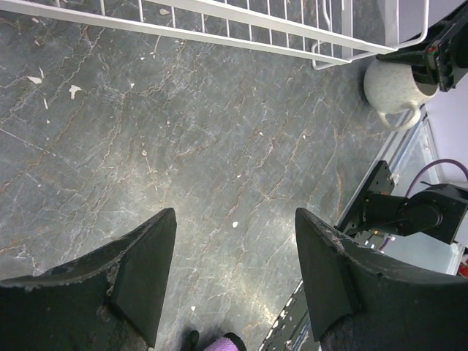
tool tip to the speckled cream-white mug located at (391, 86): 38.8 centimetres
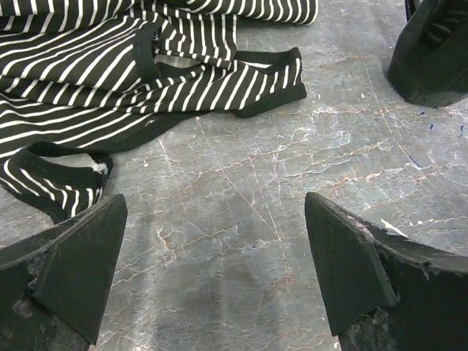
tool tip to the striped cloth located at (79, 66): 12.4 centimetres
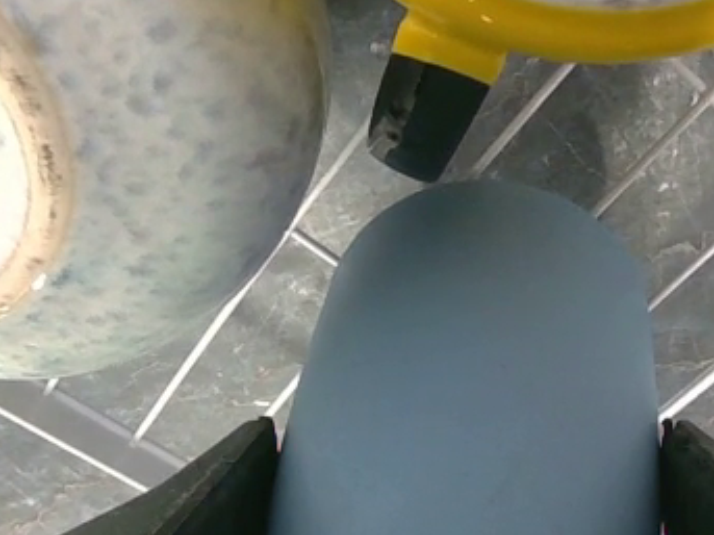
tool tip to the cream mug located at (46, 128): 8.6 centimetres
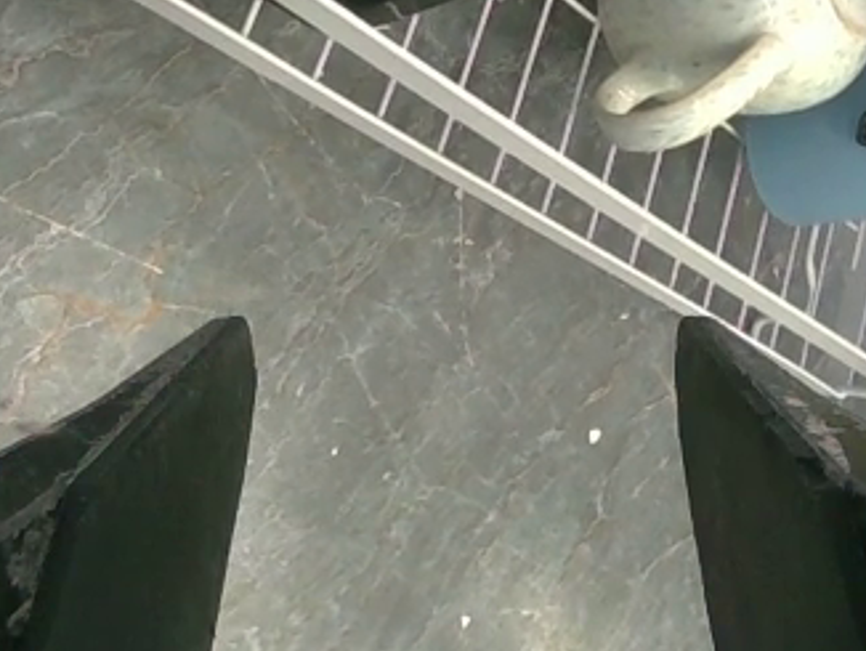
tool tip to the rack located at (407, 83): 13.3 centimetres
